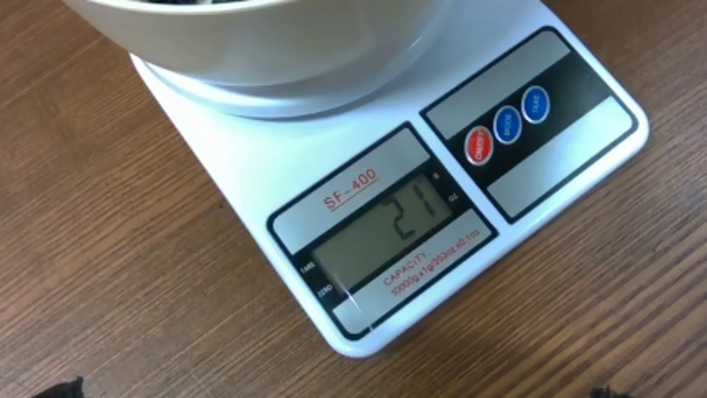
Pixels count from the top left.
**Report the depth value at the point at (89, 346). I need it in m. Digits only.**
0.209

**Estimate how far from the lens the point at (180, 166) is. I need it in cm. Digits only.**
23.5

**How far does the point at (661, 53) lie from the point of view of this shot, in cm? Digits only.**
23.9

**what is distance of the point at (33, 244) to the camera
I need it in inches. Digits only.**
8.9

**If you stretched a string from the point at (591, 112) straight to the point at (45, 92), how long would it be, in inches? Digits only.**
9.6

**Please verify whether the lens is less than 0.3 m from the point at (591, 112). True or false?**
true

